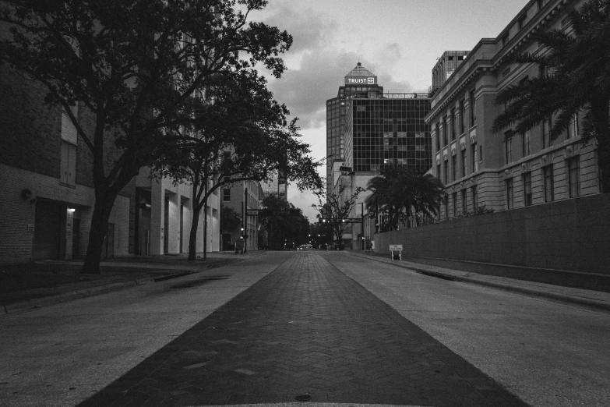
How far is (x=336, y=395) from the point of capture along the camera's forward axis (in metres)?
4.36

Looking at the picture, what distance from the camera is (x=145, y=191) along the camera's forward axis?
136 ft

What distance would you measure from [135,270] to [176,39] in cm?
936

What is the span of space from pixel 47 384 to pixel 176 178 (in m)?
27.4

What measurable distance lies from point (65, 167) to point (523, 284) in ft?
76.0

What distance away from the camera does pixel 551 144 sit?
3578 centimetres

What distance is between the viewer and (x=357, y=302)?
36.7ft

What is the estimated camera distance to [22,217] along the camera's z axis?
2322 cm

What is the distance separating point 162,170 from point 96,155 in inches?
527

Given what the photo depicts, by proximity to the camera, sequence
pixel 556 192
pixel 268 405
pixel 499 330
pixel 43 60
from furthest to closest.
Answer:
1. pixel 556 192
2. pixel 43 60
3. pixel 499 330
4. pixel 268 405

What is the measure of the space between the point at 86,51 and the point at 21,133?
8599mm

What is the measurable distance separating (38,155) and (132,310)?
1739 centimetres

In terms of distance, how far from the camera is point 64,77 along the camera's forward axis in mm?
17469

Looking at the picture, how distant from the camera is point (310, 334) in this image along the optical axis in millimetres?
7309

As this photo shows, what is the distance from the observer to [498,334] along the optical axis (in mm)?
7539

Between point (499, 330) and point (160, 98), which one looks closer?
point (499, 330)

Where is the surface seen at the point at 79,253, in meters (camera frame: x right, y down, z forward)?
(-13.01, 2.85, 29.45)

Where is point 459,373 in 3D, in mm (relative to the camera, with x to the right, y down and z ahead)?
(1560, 1714, 5172)

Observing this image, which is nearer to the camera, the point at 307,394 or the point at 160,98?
the point at 307,394

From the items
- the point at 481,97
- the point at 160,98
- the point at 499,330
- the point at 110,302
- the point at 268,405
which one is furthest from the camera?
the point at 481,97

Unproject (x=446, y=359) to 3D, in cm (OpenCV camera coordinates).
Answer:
(160, 176, 579)

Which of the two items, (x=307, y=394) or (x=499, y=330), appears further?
(x=499, y=330)

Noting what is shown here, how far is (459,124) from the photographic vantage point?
173ft
